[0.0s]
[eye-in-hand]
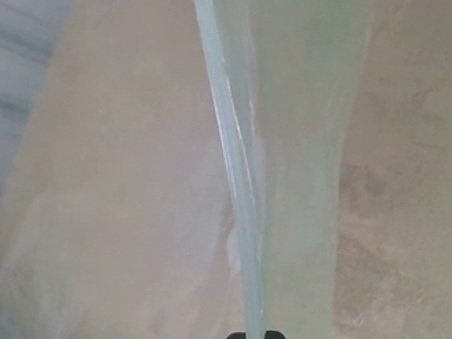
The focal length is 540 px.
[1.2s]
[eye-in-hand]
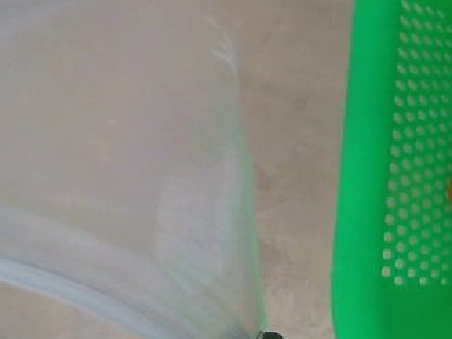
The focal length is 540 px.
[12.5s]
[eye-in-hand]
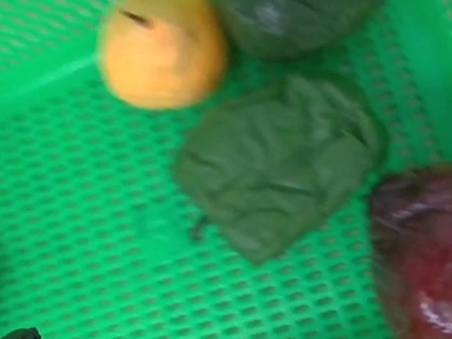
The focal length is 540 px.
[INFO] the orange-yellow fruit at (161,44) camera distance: 210 millimeters.
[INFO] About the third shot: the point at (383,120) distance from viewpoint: 246 millimeters.
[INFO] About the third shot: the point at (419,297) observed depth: 180 millimeters.
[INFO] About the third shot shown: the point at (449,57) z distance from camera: 233 millimeters.
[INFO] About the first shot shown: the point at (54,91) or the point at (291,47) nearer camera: The point at (291,47).
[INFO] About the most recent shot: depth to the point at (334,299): 252 millimeters.
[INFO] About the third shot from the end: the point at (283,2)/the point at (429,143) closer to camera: The point at (429,143).
